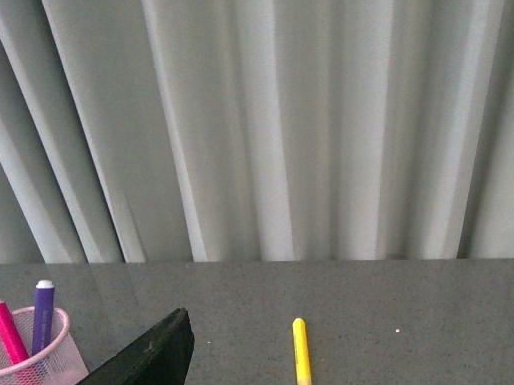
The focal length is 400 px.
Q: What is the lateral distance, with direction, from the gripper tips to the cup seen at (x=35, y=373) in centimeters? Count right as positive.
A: -26.1
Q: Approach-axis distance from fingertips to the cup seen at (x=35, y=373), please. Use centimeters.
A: 16.6
